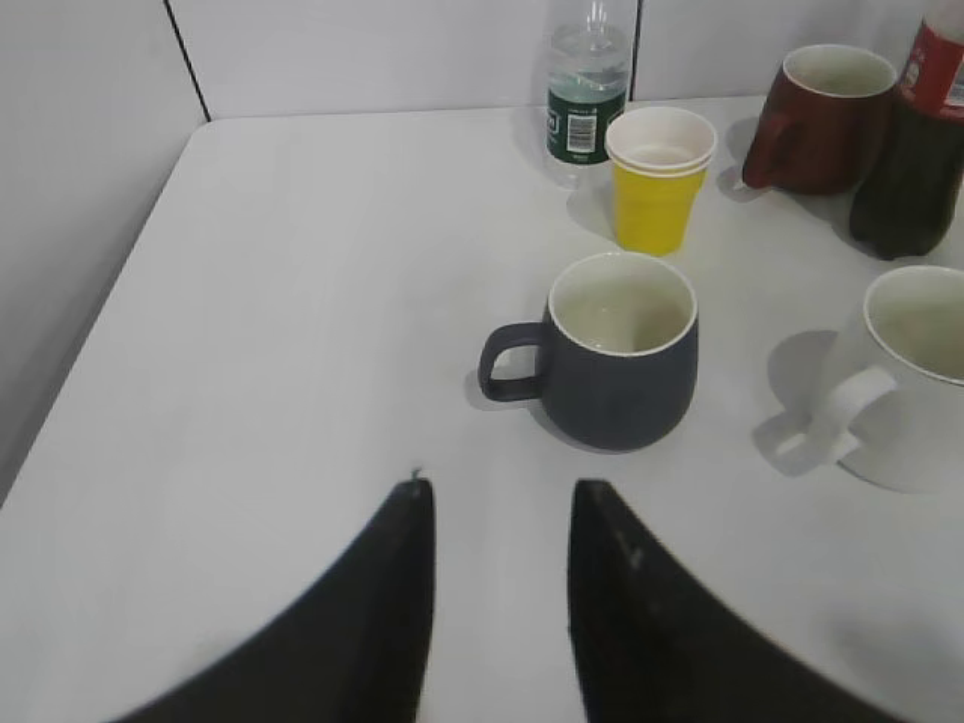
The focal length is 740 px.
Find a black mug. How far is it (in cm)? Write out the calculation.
Location: (618, 332)
Edges: (562, 428), (644, 255)
Size in the image = sqrt((644 - 562)**2 + (428 - 255)**2) = 191 px
Actual size ~ 10.5 cm
Distance = focal length * actual size / size in the image = 740 * 10.5 / 191 = 40.7 cm
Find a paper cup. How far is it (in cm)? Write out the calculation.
Location: (660, 149)
Edges: (615, 164), (696, 193)
Size in the image = sqrt((696 - 615)**2 + (193 - 164)**2) = 86 px
Actual size ~ 5.8 cm
Distance = focal length * actual size / size in the image = 740 * 5.8 / 86 = 49.9 cm
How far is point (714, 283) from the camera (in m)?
0.507
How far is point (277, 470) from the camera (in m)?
0.415
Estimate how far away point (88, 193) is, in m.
0.555
